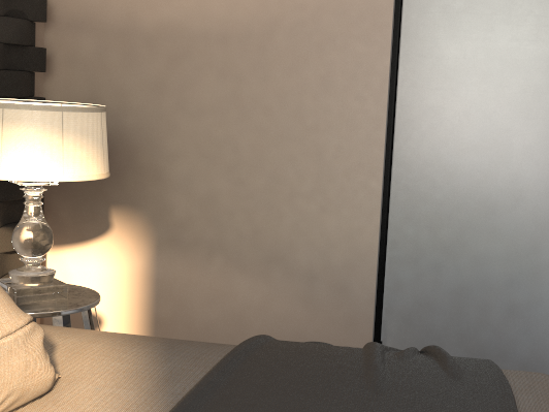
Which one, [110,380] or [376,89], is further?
[376,89]

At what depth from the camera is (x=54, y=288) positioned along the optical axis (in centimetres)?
305

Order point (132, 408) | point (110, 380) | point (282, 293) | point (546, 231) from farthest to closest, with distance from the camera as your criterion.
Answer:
point (282, 293) → point (546, 231) → point (110, 380) → point (132, 408)

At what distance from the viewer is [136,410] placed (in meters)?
1.67

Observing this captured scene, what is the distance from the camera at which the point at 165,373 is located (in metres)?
1.88

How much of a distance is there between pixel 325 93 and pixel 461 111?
1.86 ft

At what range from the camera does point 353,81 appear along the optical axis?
3.72 meters

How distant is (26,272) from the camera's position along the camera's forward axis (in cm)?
304

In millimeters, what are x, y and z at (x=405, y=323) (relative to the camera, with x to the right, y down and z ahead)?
(553, 502, 3832)

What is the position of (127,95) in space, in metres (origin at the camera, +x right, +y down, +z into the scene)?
(-0.61, -0.47, 3.97)

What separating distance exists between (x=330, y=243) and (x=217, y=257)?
50 centimetres

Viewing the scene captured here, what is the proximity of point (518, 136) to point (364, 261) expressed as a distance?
82cm

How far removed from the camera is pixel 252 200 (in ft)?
12.7

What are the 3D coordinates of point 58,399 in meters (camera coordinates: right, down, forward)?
(-0.39, 0.35, 1.71)

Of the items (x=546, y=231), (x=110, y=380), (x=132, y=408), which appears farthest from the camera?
(x=546, y=231)

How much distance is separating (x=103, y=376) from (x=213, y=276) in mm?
2124

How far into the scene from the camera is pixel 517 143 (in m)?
3.63

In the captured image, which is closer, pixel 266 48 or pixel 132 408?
pixel 132 408

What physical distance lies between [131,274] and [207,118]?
762 mm

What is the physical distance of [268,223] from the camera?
3878 millimetres

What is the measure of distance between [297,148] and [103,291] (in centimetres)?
107

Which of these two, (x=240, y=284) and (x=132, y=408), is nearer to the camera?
(x=132, y=408)

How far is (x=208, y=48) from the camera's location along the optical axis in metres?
3.86
